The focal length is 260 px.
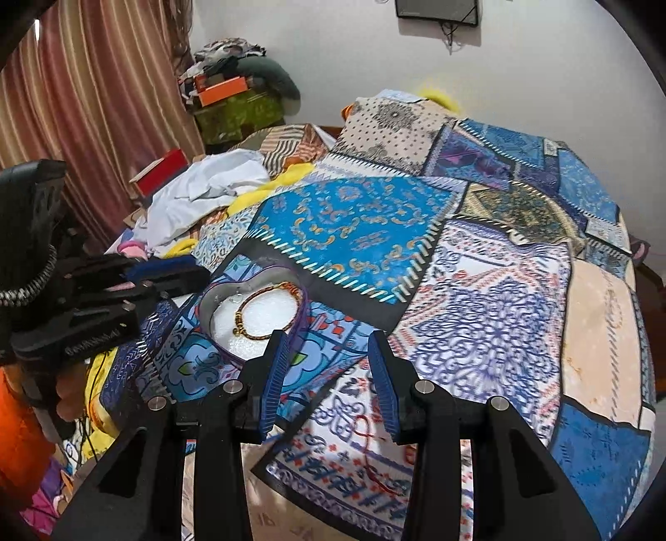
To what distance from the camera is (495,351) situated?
0.472 ft

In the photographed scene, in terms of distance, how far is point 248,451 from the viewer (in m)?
0.13

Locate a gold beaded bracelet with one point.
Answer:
(267, 310)

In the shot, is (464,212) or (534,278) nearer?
(534,278)

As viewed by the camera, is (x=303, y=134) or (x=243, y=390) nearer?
(x=243, y=390)

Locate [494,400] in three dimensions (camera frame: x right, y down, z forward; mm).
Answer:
(56, 41, 64)

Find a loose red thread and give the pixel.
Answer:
(366, 441)

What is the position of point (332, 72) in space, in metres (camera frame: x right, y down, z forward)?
(0.045, -1.214, 1.182)

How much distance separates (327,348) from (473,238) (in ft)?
0.66

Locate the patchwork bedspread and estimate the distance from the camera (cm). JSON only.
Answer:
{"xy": [479, 316], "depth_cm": 16.7}

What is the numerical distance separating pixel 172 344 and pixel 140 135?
1725mm

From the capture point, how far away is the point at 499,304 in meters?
0.17

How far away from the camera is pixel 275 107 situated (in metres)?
1.45

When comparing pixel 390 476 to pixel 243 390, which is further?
pixel 390 476

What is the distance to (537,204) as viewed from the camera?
1.033ft

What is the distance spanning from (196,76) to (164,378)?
70.82 inches

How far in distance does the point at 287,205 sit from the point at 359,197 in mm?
96

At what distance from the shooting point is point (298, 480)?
0.11 metres

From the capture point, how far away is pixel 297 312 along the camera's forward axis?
0.711 feet

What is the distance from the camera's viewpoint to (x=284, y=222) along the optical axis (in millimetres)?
304
